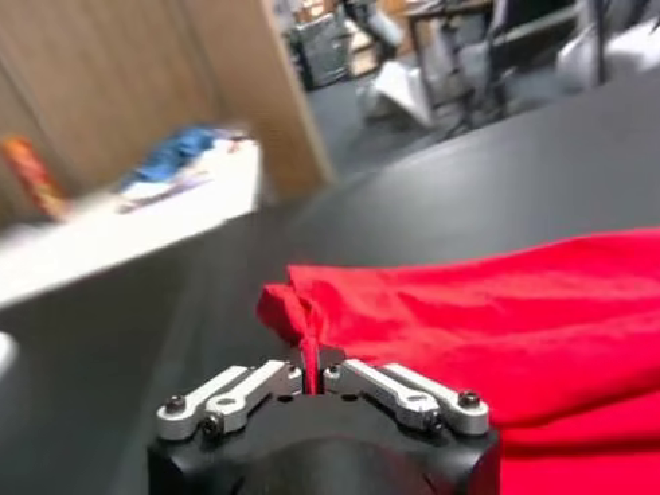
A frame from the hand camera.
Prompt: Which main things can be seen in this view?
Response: Gripper, red cloth, dark table, white surface, blue item, orange object, wooden panels, chair or desk legs

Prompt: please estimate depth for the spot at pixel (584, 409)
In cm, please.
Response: 24.4 centimeters

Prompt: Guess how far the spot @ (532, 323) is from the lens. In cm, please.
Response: 26.8 centimeters

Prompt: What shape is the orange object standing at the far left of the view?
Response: Long and narrow

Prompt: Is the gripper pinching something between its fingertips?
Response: Yes, it is.

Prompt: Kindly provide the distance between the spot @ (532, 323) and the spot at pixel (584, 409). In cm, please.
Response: 5.0 centimeters

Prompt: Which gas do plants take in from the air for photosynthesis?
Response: Carbon dioxide

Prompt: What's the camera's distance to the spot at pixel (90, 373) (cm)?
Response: 38.1 centimeters

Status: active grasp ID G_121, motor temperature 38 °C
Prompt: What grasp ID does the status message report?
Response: G_121

